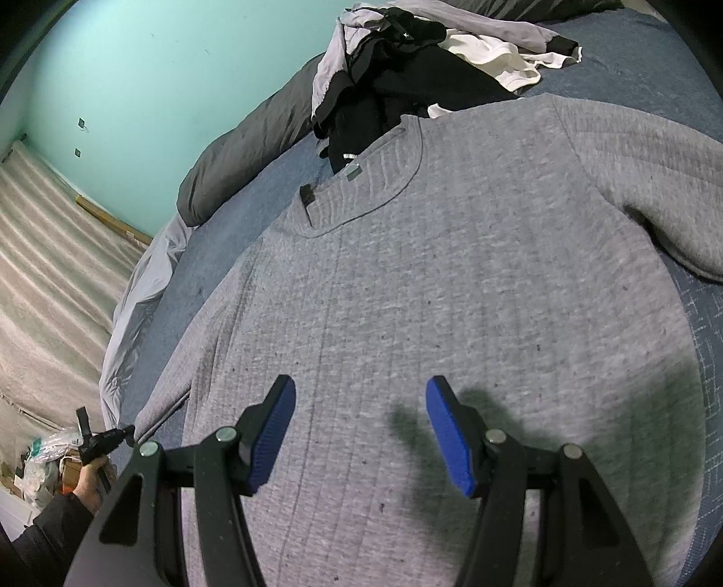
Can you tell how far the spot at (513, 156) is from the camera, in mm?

Approx. 170 mm

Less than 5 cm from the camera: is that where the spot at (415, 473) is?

No

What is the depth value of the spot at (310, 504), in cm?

Approx. 15.0 cm

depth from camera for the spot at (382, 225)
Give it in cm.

Approx. 23.3 cm

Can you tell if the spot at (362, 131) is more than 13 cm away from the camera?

Yes

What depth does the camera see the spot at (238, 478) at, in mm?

Approx. 61 mm

